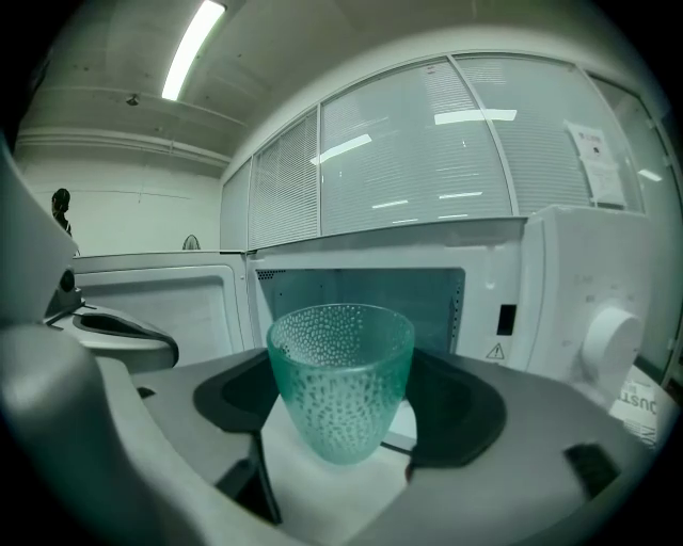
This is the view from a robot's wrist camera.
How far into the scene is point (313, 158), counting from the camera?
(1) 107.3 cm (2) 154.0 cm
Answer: (1)
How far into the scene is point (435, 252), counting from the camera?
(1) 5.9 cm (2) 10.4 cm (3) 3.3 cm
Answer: (2)
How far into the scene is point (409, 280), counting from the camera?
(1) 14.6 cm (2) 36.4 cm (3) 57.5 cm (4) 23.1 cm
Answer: (2)
